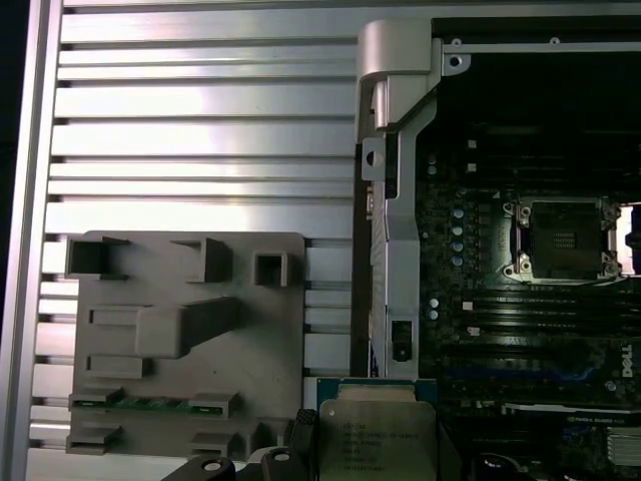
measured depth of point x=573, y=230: 333 mm
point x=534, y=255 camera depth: 334 mm
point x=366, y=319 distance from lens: 343 mm
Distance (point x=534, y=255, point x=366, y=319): 153 mm
